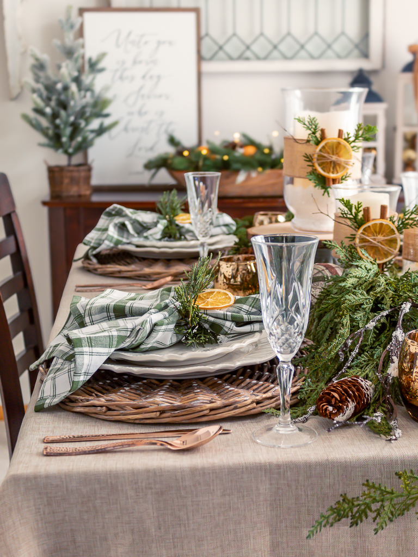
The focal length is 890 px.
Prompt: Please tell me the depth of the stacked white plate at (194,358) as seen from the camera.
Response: The z-distance from the camera to the stacked white plate at (194,358) is 43.8 inches.

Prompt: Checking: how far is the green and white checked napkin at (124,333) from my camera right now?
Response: In camera coordinates, the green and white checked napkin at (124,333) has a depth of 44.2 inches.

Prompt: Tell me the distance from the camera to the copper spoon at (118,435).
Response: Along the camera's viewing axis, the copper spoon at (118,435) is 39.8 inches out.

